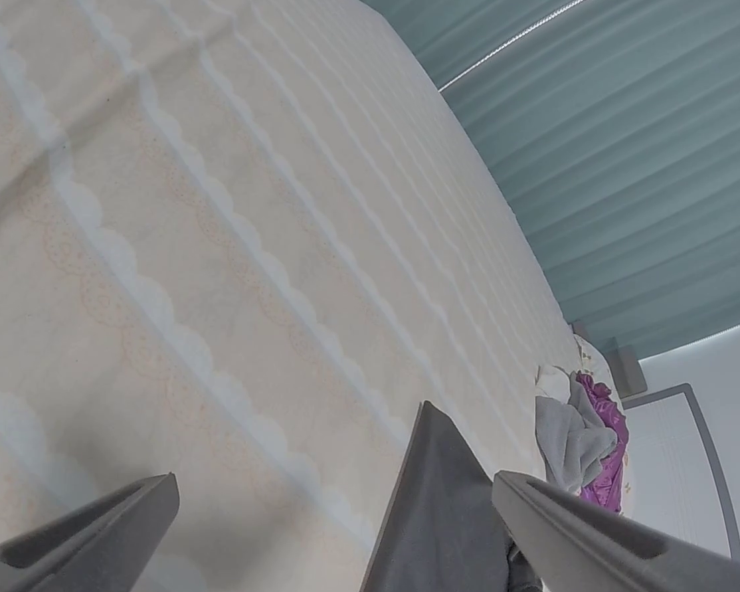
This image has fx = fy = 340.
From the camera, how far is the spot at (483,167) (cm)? 118.8 centimetres
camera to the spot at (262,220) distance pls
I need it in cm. 21.5 centimetres
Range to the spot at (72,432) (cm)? 9.1 centimetres
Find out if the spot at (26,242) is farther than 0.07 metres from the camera yes
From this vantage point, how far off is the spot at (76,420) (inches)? 3.7 inches
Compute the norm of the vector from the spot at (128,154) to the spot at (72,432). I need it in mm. 143 millimetres
